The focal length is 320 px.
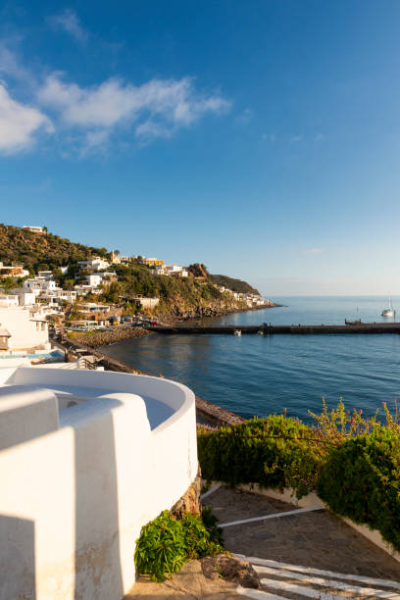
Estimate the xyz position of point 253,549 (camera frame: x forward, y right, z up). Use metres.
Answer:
(5.65, 0.95, -4.44)

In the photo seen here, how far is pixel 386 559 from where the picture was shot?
522cm

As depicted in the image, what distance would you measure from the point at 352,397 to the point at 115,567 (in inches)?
945

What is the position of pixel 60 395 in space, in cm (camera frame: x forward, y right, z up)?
(673, -296, -203)

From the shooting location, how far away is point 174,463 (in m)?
4.58

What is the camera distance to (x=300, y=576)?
15.1 feet

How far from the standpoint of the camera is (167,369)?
3409 cm

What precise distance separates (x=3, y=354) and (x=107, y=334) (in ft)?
92.2

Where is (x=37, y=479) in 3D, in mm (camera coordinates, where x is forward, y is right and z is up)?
(2627, -1343, -1489)

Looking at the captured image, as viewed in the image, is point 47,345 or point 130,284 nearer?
point 47,345

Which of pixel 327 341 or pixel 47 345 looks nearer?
pixel 47 345

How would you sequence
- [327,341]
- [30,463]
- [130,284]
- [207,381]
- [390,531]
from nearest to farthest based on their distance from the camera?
[30,463] → [390,531] → [207,381] → [327,341] → [130,284]

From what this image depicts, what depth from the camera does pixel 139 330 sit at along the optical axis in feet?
190

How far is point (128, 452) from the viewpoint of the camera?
3.58 m

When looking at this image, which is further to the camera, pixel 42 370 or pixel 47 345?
pixel 47 345

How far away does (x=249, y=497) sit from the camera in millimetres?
7695

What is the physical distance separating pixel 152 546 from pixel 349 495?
155 inches

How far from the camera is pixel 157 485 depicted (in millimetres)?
4195

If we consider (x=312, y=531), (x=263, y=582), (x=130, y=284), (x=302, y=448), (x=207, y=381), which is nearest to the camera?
(x=263, y=582)

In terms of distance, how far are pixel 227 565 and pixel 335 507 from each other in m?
3.01

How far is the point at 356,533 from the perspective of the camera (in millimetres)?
5867

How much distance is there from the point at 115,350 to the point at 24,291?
2636cm

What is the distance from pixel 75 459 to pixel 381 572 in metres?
5.20
